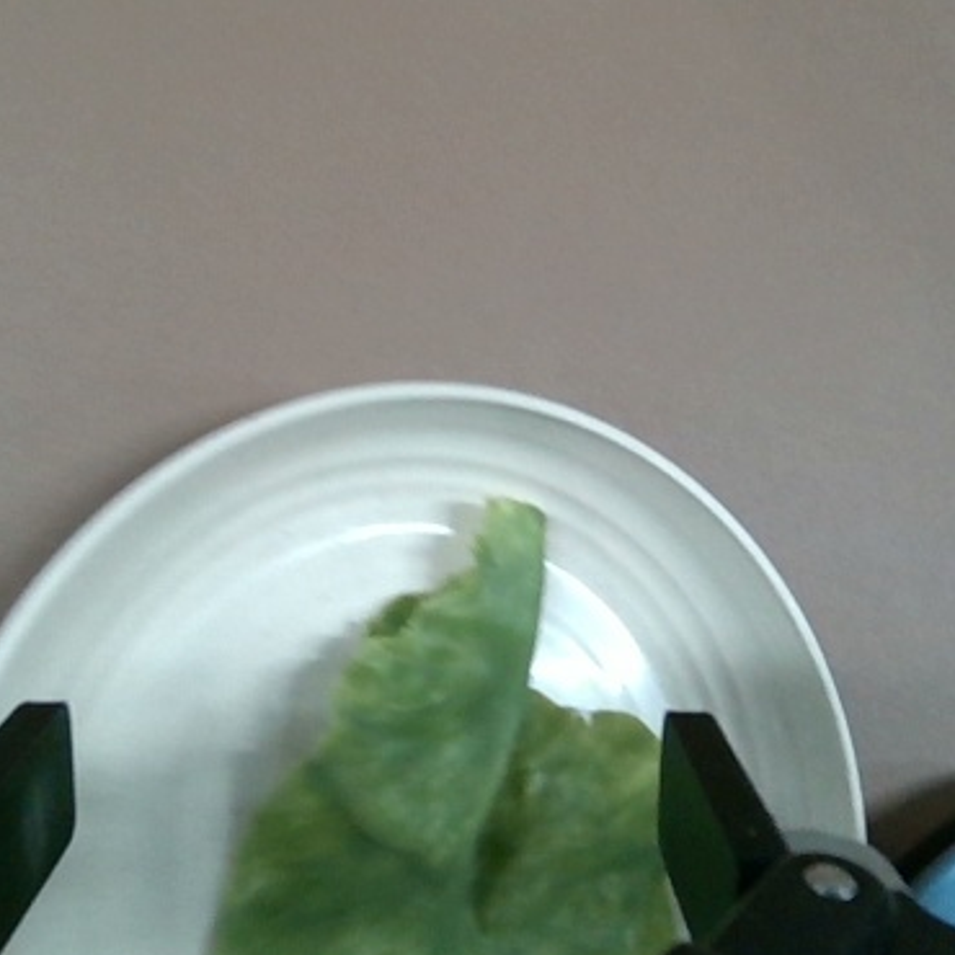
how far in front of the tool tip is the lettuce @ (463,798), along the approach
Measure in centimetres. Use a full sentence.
Measured along the approach axis, the fingertips are short of the lettuce @ (463,798) by 3.1 cm.
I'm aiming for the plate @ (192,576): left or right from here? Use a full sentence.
To reach the plate @ (192,576), the hand has to go left.
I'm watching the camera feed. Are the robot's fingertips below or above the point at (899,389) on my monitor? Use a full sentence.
In the camera image, the robot's fingertips are below the point at (899,389).
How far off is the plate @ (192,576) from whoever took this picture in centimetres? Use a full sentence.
The z-distance from the camera to the plate @ (192,576) is 20.5 cm.
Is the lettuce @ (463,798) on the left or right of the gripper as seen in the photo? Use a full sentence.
Compared with the jaws, the lettuce @ (463,798) is off to the right.
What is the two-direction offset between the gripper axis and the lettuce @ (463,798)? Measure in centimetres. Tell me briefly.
Shift 1.7 cm right and 2.3 cm down.
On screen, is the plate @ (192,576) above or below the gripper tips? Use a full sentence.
The plate @ (192,576) appears above the gripper tips in the photo.
